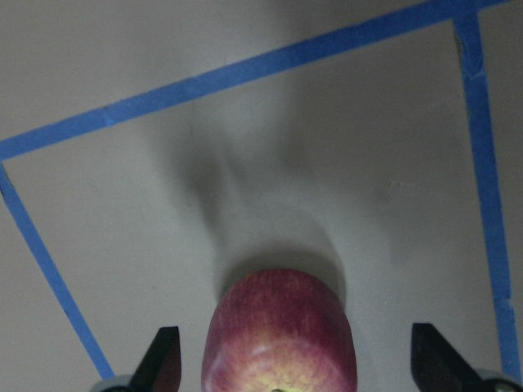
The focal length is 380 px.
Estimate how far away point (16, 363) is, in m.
0.237
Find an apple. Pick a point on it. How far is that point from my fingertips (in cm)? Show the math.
Where the fingertips would meet: pixel (293, 333), depth: about 16.0 cm
Apple: pixel (280, 338), depth: about 15.2 cm
Ahead = object depth - fingertip depth = 15.2 - 16.0 = -0.8 cm
Right of the fingertips: about -0.6 cm
Down from the fingertips: about -0.1 cm
Distance = sqrt(ahead^2 + right^2 + down^2) = sqrt((-0.8)^2 + (-0.6)^2 + (-0.1)^2) = 1.0 cm
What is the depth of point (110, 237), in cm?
20.2
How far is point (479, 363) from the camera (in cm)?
21.2
